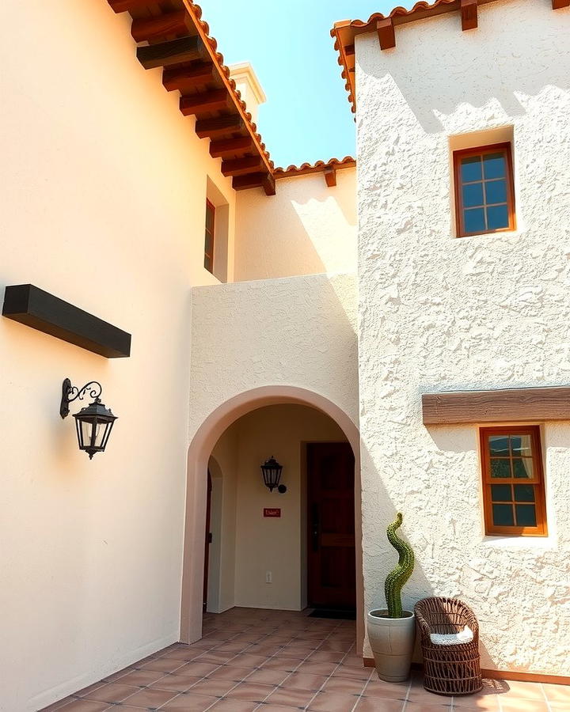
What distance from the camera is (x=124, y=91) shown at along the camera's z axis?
6.35 metres

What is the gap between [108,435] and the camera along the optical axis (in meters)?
5.15

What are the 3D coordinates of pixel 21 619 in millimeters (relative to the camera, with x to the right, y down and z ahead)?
(-1924, 1924, 4438)

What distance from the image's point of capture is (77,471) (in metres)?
5.19

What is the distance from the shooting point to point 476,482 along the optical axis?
550 centimetres

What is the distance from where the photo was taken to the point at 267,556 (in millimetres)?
8797

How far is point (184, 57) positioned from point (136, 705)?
6243mm

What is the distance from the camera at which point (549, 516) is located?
533 cm

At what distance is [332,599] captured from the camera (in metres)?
8.86

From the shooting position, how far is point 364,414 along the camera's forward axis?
5.98 metres

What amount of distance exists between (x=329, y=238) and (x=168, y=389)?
3.70 meters

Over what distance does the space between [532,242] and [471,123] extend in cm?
142

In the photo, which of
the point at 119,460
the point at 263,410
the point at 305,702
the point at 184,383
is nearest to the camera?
the point at 305,702

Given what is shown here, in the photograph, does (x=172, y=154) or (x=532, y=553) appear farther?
(x=172, y=154)

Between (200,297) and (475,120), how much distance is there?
3.65m

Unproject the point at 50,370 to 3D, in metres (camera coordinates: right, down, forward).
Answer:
(-1.90, 0.12, 4.92)

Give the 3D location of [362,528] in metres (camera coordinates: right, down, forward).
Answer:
(0.75, 1.67, 5.86)

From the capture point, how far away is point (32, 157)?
4879mm

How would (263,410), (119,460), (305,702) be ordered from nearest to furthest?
(305,702)
(119,460)
(263,410)

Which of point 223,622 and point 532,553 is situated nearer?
point 532,553

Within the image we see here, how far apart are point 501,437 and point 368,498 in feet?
4.49

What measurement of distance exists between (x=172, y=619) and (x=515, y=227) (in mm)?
5441
